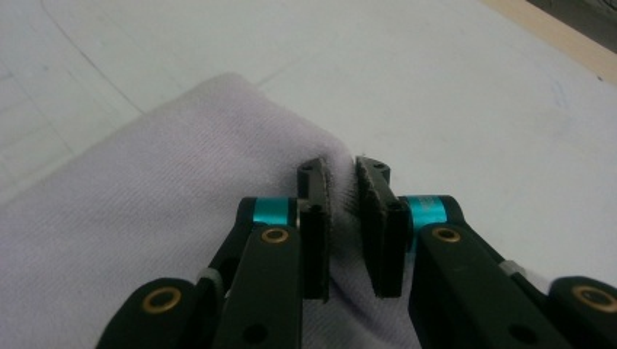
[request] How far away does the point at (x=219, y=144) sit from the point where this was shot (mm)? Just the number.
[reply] 140
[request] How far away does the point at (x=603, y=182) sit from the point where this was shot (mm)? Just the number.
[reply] 164
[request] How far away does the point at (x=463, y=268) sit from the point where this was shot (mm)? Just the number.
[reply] 60
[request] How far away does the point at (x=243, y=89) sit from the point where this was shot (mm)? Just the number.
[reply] 163
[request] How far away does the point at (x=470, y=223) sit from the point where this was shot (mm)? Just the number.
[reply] 146
